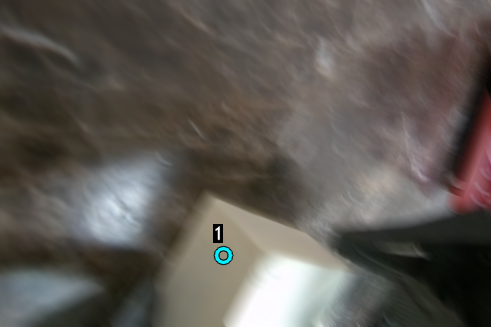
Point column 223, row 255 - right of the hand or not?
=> No.
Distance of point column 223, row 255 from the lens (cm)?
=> 9.2
